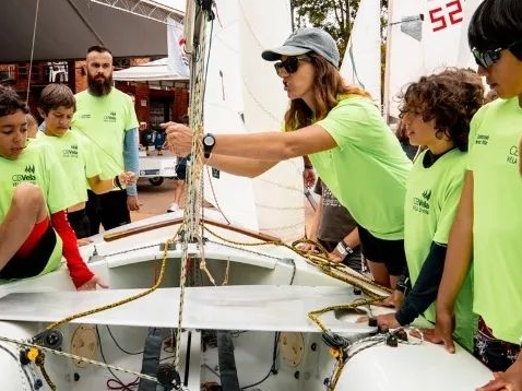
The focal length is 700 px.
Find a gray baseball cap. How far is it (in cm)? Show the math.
Pixel: (306, 45)
Opposite edges: (262, 51), (335, 45)
Apparent span = sqrt((335 - 262)**2 + (51 - 45)**2) = 73 px
Actual span ~ 24.5 cm
Distance = focal length * actual span / apparent span = 700 * 24.5 / 73 = 234.9 cm
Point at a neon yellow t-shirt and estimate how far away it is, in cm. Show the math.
Pixel: (505, 225)
Opposite edges: (491, 103), (518, 343)
Apparent span = sqrt((518 - 491)**2 + (343 - 103)**2) = 242 px
Actual span ~ 57.3 cm
Distance = focal length * actual span / apparent span = 700 * 57.3 / 242 = 165.7 cm
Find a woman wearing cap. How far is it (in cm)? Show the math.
Pixel: (328, 145)
Opposite edges: (262, 54), (404, 274)
Apparent span = sqrt((404 - 262)**2 + (274 - 54)**2) = 262 px
Actual span ~ 87.5 cm
Distance = focal length * actual span / apparent span = 700 * 87.5 / 262 = 233.8 cm
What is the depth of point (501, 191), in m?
1.64
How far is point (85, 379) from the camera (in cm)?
246.7
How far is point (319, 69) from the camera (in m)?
2.36
